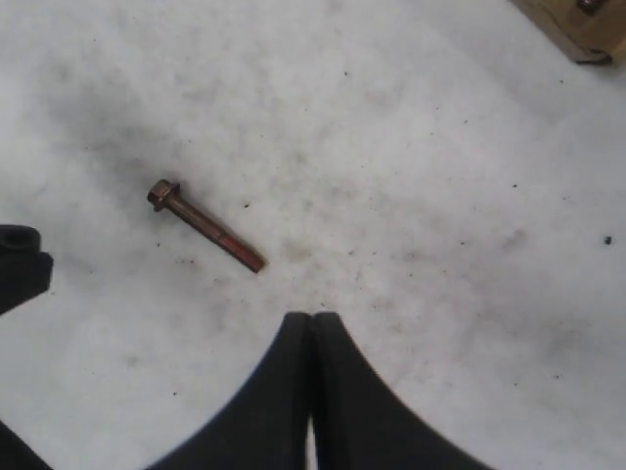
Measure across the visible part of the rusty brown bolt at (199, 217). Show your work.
Actual span ≈ 7.4 cm
Edges: (151, 187), (263, 257)
Apparent span = √((263 - 151)² + (257 - 187)²) = 132 px
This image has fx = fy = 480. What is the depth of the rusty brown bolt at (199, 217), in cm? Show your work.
Depth = focal length · actual span / apparent span = 480 · 7.4 / 132 = 26.9 cm
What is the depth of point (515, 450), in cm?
27.4
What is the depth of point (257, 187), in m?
0.268
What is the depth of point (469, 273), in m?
0.255
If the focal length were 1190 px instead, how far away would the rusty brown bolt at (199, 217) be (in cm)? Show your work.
Depth = focal length · actual span / apparent span = 1190 · 7.4 / 132 = 66.7 cm
